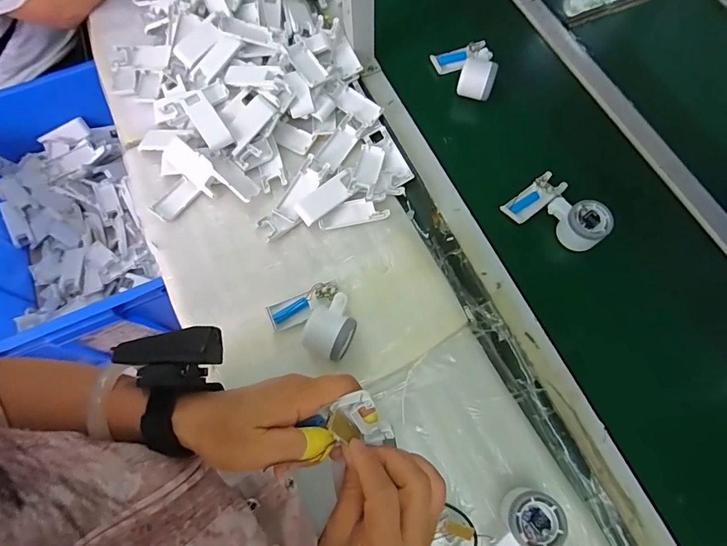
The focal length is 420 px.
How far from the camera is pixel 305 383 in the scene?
0.296 m

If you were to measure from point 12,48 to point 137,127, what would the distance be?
1.584 feet

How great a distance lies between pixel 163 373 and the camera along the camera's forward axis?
0.965 ft

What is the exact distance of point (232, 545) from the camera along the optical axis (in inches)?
11.05

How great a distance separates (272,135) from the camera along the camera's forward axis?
0.652 m

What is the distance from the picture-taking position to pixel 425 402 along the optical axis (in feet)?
1.753

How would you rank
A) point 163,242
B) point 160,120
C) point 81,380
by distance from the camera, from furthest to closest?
1. point 160,120
2. point 163,242
3. point 81,380

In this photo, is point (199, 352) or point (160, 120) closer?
point (199, 352)

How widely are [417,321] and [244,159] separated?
36.0 cm

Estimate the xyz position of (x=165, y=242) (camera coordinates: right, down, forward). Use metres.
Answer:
(-0.290, -0.044, 0.611)

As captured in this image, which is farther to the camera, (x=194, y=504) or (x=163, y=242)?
(x=163, y=242)

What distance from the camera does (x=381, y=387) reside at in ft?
1.768

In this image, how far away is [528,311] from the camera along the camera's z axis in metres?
0.576

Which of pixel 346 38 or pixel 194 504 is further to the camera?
pixel 346 38

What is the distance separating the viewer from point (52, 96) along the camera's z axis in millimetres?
823

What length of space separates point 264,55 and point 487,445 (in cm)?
67.8

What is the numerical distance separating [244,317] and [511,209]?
415mm

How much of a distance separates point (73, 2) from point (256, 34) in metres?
0.367

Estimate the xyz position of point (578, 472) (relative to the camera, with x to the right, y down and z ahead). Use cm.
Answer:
(25.8, 23.9, 50.0)

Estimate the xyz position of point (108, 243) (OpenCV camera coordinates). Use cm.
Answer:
(-52.4, -6.1, 85.6)

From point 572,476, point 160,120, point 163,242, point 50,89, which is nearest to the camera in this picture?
point 572,476

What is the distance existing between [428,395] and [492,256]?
0.221 metres

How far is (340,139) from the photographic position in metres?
0.661
